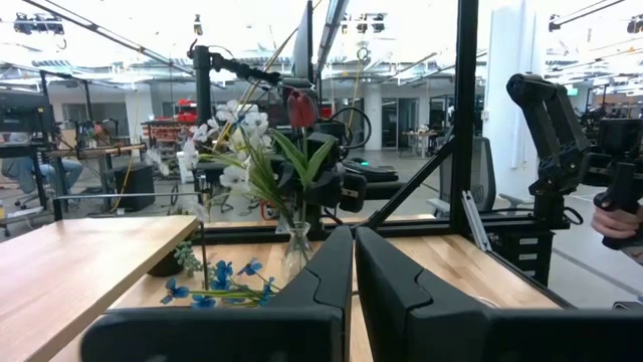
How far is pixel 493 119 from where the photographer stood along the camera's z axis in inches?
137.00

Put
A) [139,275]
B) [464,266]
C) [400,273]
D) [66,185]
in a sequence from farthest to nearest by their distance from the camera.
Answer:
[66,185], [464,266], [139,275], [400,273]

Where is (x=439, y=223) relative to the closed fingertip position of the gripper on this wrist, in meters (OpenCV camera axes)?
(0.273, 0.078, 0.688)

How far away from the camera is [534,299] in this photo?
493 mm

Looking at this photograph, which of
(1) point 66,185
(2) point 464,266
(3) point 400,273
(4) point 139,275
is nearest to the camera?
(3) point 400,273

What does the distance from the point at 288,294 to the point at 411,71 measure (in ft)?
14.605

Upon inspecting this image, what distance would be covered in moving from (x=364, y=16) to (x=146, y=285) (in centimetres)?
419.5

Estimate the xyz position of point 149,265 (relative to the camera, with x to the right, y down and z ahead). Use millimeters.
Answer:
(-170, 79, 313)

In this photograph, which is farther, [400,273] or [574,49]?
[574,49]

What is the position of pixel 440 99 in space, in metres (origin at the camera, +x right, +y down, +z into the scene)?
(1.466, -1.072, 4.095)

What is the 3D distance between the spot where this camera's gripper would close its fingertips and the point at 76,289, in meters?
0.263

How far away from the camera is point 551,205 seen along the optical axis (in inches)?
30.26

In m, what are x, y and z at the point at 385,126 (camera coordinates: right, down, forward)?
(0.781, -0.742, 4.178)

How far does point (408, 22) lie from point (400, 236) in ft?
12.952

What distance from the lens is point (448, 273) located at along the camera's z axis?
23.07 inches

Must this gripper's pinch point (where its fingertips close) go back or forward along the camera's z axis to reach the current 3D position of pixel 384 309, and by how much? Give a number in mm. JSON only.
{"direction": "back", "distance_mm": 38}

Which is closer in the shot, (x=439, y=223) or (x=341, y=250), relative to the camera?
(x=341, y=250)

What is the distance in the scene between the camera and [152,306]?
19.20 inches

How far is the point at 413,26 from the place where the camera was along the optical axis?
399.6 centimetres

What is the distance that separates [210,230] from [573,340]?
0.799 metres

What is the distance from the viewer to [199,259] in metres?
0.644

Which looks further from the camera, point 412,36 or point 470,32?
point 412,36

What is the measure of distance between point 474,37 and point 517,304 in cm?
53.5

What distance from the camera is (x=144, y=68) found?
4058 mm

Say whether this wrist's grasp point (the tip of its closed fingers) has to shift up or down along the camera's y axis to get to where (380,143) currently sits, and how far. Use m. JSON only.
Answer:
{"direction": "up", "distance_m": 0.548}

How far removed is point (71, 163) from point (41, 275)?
4029 millimetres

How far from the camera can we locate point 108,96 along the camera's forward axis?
4072mm
